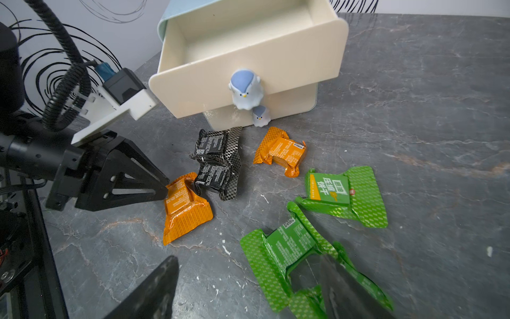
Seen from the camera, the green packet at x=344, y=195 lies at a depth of 19cm.
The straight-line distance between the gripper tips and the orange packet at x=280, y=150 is 17cm.
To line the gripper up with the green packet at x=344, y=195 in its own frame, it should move 10cm right and 3cm down.
